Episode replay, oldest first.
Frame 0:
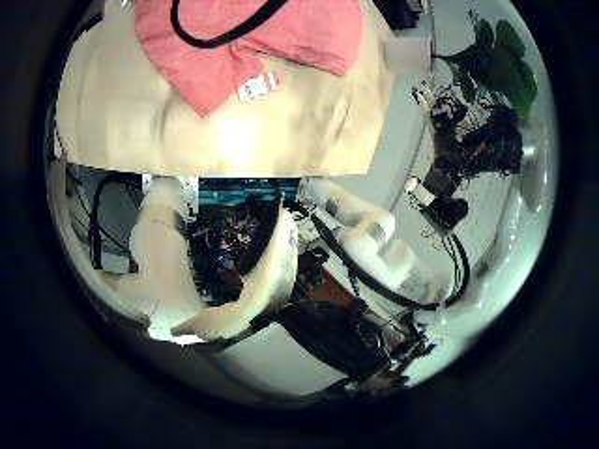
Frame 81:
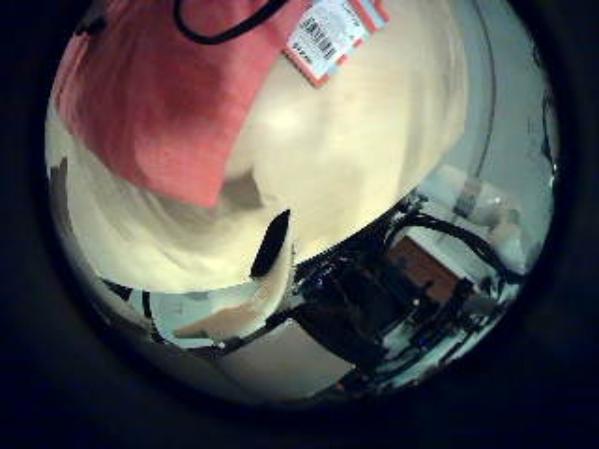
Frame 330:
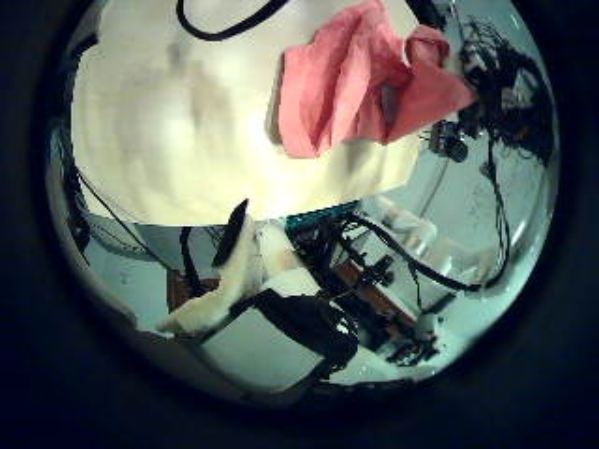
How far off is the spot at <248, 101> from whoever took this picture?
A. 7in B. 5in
A
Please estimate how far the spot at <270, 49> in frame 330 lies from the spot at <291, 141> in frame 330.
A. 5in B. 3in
A
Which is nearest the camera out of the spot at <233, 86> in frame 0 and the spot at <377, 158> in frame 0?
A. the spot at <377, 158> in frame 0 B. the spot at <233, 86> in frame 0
B
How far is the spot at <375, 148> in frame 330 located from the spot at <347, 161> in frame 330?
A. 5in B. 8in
A
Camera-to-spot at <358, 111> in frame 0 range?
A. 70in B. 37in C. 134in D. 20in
D
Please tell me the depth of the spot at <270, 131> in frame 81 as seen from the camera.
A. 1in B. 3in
B
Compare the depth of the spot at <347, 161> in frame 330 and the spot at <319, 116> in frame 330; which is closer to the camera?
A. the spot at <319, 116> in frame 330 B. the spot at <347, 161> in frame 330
A
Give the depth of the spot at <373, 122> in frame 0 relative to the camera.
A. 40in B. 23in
B
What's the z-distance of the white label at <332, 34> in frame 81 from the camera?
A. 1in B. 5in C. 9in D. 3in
D
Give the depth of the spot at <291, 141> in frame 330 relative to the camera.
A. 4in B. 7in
B
